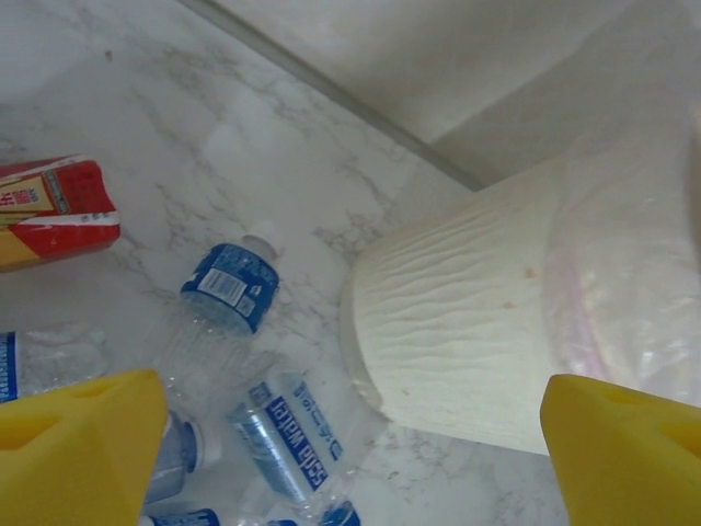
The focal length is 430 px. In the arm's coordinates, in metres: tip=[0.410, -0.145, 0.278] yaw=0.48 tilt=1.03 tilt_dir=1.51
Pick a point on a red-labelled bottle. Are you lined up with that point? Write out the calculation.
Red-labelled bottle: pixel (55, 214)
Where the gripper would land if lowered straight down: (102, 391)
Gap right in the picture ≈ -0.052 m
Gap up in the picture ≈ 0.097 m
Picture right, in the arm's axes = (cos(yaw), sin(yaw)) = (cos(0.48), sin(0.48)) = (0.887, 0.462)
Picture up, in the arm's axes = (-sin(yaw), cos(yaw)) = (-0.462, 0.887)
Move = gap right × picture right + gap up × picture up = -0.052 × (0.887, 0.462) + 0.097 × (-0.462, 0.887) = (-0.091, 0.062) m
Target = tip + move = (0.410, -0.145) + (-0.091, 0.062) = (0.319, -0.083) m
Distance to move = √((-0.091)² + 0.062²) = 0.110 m
Lined up (within 0.02 m)? 0.110 ≥ 0.02, so no
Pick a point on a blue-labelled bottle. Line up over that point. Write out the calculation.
Blue-labelled bottle: pixel (225, 290)
Where the gripper would land if lowered straight down: (102, 391)
Gap right in the picture ≈ 0.054 m
Gap up in the picture ≈ 0.070 m
Picture right, in the arm's axes = (cos(yaw), sin(yaw)) = (cos(0.48), sin(0.48)) = (0.887, 0.462)
Picture up, in the arm's axes = (-sin(yaw), cos(yaw)) = (-0.462, 0.887)
Move = gap right × picture right + gap up × picture up = 0.054 × (0.887, 0.462) + 0.070 × (-0.462, 0.887) = (0.016, 0.087) m
Target = tip + move = (0.410, -0.145) + (0.016, 0.087) = (0.426, -0.058) m
Distance to move = √(0.016² + 0.087²) = 0.088 m
Already lined up (within 0.02 m)? 0.088 ≥ 0.02, so no
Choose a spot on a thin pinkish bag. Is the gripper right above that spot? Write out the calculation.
Thin pinkish bag: pixel (624, 296)
Where the gripper would land if lowered straight down: (102, 391)
Gap right in the picture ≈ 0.176 m
Gap up in the picture ≈ 0.049 m
Picture right, in the arm's axes = (cos(yaw), sin(yaw)) = (cos(0.48), sin(0.48)) = (0.887, 0.462)
Picture up, in the arm's axes = (-sin(yaw), cos(yaw)) = (-0.462, 0.887)
Move = gap right × picture right + gap up × picture up = 0.176 × (0.887, 0.462) + 0.049 × (-0.462, 0.887) = (0.133, 0.125) m
Target = tip + move = (0.410, -0.145) + (0.133, 0.125) = (0.543, -0.020) m
Distance to move = √(0.133² + 0.125²) = 0.183 m
Lined up (within 0.02 m)? 0.183 ≥ 0.02, so no
